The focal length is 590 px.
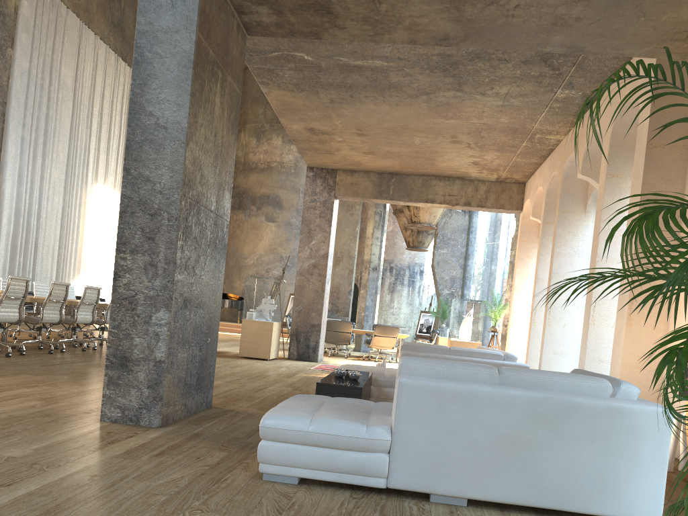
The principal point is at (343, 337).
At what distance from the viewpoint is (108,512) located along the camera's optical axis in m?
2.41

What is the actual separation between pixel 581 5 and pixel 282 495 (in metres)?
3.91

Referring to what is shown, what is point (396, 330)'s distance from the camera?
13.9 m

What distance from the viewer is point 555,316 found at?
8.54 m

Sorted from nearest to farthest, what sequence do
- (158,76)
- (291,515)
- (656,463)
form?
(291,515) < (656,463) < (158,76)

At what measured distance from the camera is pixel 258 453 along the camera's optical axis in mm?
3074

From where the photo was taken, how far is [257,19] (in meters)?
4.83

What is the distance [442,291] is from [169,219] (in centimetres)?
1441

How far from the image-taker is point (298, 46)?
6.55 metres

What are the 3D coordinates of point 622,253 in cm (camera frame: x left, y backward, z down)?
(-104, -221, -32)

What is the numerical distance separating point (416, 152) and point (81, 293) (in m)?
12.7

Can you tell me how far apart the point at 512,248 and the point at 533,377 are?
13363 millimetres

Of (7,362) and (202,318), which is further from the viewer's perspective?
(7,362)

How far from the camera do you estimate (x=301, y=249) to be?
1177 cm

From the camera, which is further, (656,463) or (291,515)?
(656,463)

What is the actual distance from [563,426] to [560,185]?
652 cm

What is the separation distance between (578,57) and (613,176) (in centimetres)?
131

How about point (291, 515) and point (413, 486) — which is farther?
point (413, 486)

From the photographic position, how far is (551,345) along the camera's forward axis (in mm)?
8557

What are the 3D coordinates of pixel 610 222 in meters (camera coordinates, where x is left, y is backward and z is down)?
(-2.94, -6.52, -1.27)

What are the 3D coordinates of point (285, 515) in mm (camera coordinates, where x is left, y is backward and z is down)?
(255, -2586, 779)

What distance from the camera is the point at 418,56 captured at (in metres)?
6.48

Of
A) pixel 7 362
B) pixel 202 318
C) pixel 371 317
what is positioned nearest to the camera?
pixel 202 318
